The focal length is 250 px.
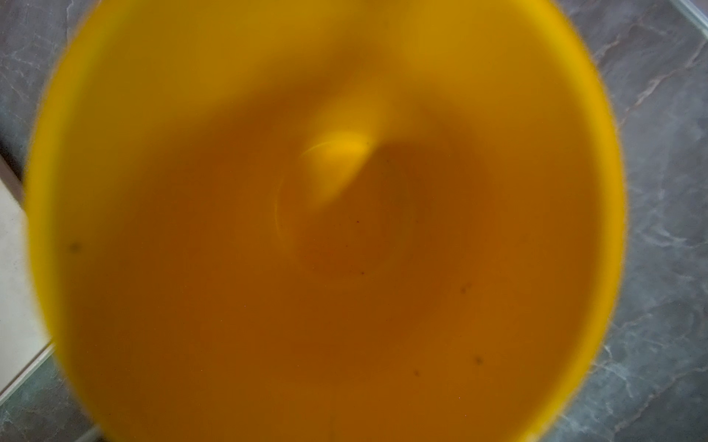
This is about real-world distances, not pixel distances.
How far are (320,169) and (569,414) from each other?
7.33 inches

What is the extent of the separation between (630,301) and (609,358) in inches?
1.22

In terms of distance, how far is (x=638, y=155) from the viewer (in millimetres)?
122

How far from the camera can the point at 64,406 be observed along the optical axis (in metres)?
0.20

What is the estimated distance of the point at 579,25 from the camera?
0.12 metres

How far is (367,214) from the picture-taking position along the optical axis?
0.12 m

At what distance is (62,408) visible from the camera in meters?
0.20

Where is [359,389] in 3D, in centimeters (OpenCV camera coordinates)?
(0.3, 4.7, 7.1)

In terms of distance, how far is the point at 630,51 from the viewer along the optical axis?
119 millimetres

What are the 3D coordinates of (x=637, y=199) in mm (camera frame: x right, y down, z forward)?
(144, -7, 124)

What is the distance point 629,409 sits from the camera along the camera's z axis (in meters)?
0.13

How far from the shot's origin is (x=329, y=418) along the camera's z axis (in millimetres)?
64

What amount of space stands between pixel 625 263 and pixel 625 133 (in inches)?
2.41

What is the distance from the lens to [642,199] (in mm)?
124

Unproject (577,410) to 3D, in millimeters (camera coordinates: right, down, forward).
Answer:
(127, 102, 138)
